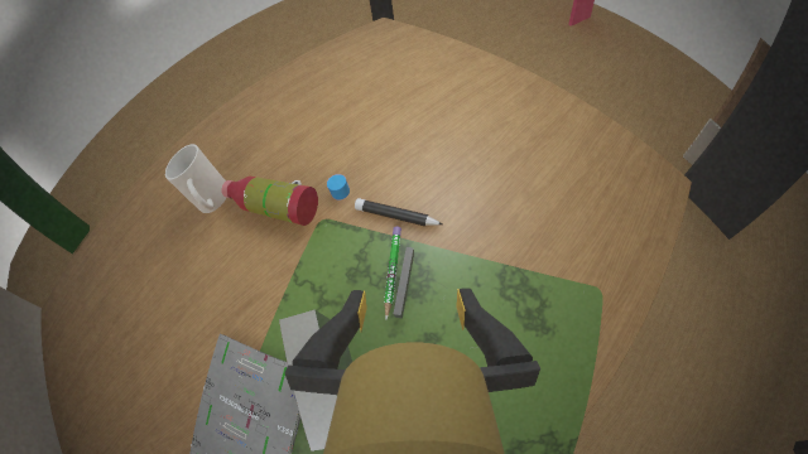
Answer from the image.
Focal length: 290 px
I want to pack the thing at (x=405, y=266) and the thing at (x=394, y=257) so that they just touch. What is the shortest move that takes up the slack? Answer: 0.005 m
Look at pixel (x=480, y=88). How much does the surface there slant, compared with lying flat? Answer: 0 deg
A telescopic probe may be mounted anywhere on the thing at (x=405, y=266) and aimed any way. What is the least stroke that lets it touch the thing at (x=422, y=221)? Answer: 0.041 m
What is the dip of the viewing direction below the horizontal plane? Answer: 61 deg
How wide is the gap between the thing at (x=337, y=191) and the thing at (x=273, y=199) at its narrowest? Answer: 0.018 m
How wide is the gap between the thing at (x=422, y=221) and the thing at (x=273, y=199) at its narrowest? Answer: 0.061 m
